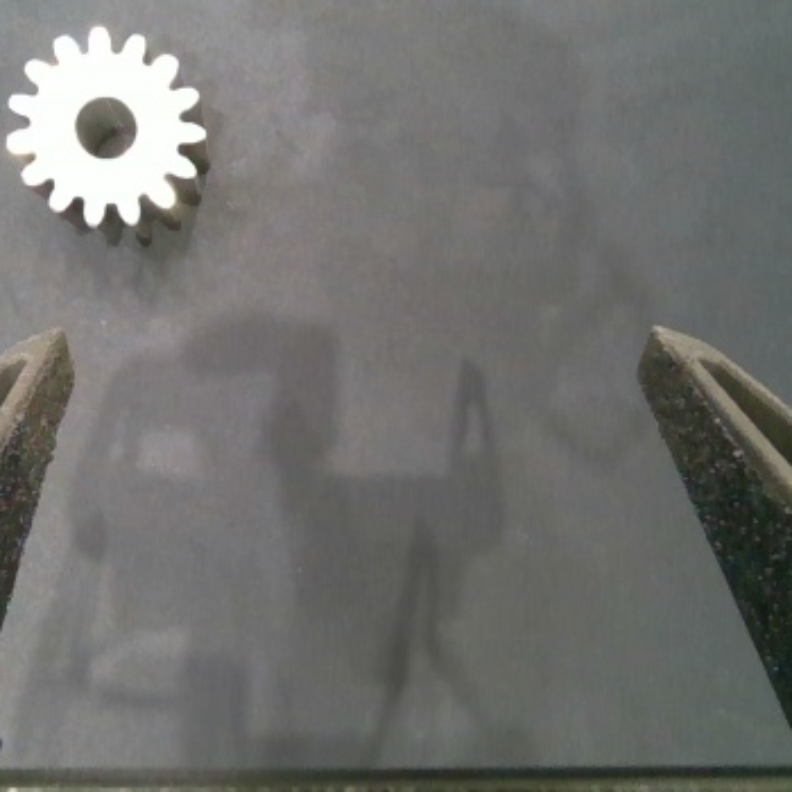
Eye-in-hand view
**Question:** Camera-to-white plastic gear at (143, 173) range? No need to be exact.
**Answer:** 19cm.

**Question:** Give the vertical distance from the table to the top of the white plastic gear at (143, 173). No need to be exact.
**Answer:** 3cm.

